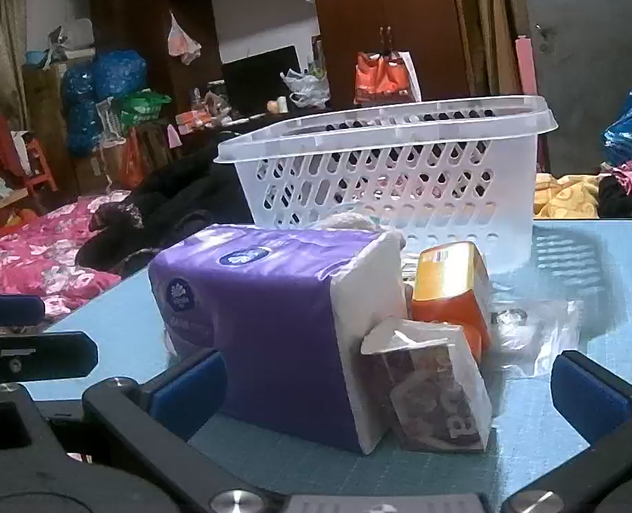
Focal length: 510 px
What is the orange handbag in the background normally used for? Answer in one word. Carrying
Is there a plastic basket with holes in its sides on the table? Yes, a basket with holes in its sides is on the table.
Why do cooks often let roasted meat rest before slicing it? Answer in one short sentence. Resting helps the meat keep more of its juices when it is cut.
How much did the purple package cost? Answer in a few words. Can't tell from the photo.
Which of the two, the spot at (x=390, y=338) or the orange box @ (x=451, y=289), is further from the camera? the orange box @ (x=451, y=289)
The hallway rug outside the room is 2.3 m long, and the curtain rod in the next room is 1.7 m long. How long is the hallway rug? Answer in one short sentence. The hallway rug is 2.3 m long.
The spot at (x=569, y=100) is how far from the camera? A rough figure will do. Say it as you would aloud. two hundred forty-five centimetres
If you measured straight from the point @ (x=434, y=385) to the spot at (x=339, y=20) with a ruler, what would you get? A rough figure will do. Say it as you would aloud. two hundred seventy-three centimetres
